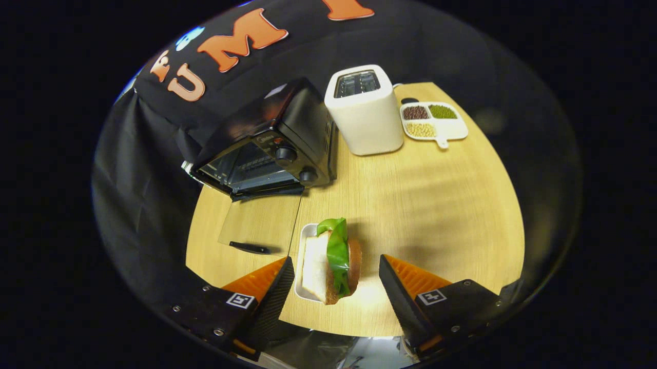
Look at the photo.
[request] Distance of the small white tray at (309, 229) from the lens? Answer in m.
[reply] 0.294 meters.
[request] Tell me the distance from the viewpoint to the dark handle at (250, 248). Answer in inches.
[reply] 12.1 inches.
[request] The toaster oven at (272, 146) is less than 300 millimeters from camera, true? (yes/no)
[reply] Yes.
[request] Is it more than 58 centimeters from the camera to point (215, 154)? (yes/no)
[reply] No.
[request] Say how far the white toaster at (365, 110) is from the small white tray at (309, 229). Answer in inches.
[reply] 10.2 inches.
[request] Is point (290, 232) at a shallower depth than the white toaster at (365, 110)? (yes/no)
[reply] No.
